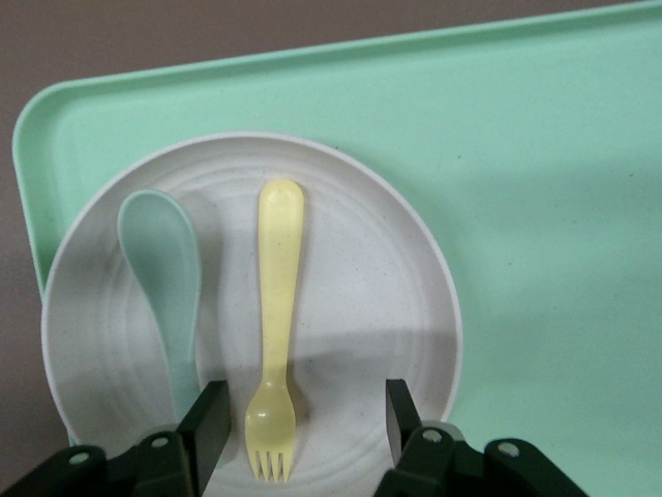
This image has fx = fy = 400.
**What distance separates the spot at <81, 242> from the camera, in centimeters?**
That's 18.4 centimeters.

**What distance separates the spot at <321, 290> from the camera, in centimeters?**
That's 20.7 centimeters.

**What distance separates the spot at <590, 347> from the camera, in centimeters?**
That's 21.0 centimeters.

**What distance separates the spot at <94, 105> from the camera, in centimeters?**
That's 20.3 centimeters.

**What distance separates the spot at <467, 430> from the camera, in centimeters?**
That's 21.7 centimeters.

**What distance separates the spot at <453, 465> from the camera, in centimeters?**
That's 10.3 centimeters.

